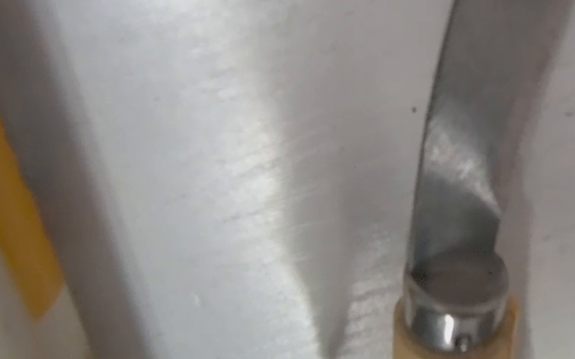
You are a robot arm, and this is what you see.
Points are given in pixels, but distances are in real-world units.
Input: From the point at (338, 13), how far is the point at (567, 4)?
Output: roughly 1.3 inches
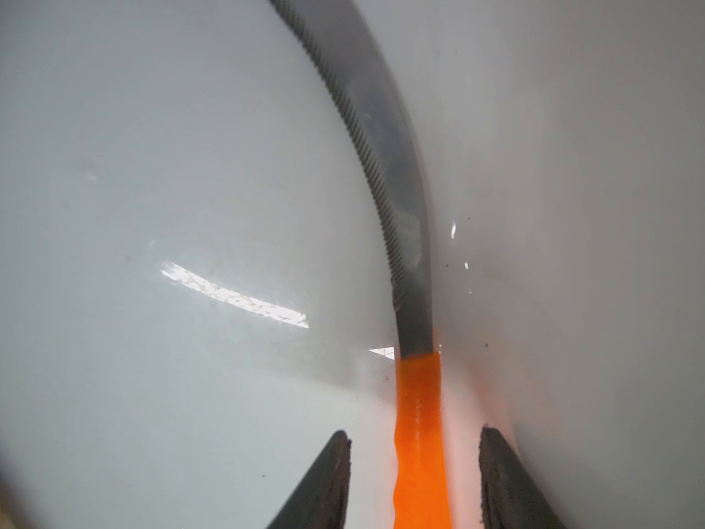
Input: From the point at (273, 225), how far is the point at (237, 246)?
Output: roughly 0.5 inches
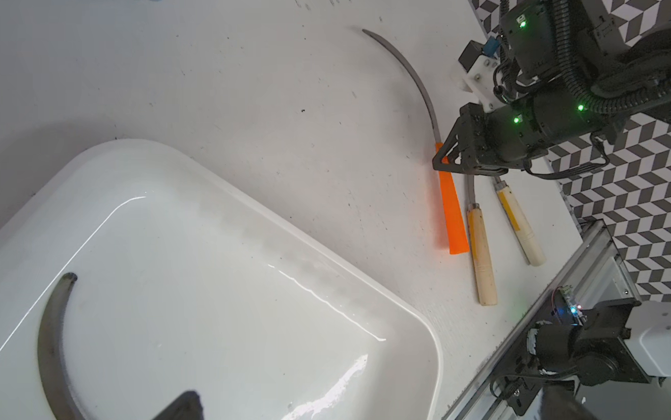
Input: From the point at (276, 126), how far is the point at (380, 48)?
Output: roughly 8.2 inches
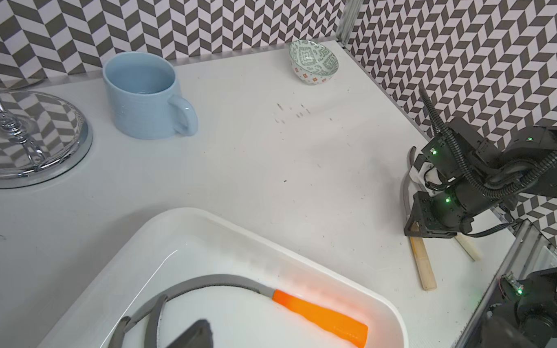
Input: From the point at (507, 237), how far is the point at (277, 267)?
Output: roughly 20.6 inches
